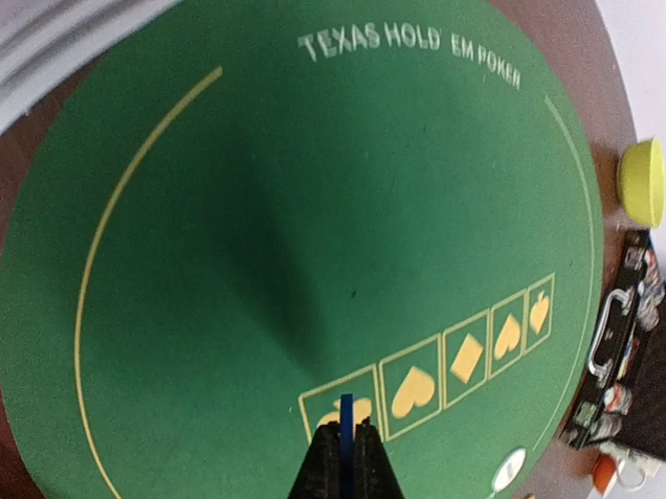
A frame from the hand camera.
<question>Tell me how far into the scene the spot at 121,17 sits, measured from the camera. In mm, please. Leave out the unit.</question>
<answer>97</answer>
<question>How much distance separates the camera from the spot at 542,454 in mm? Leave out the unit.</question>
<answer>317</answer>
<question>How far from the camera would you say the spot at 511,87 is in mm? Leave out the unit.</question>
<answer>199</answer>
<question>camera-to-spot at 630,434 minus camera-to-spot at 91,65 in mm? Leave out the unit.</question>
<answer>285</answer>
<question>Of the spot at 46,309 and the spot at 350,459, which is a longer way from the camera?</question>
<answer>spot at 46,309</answer>
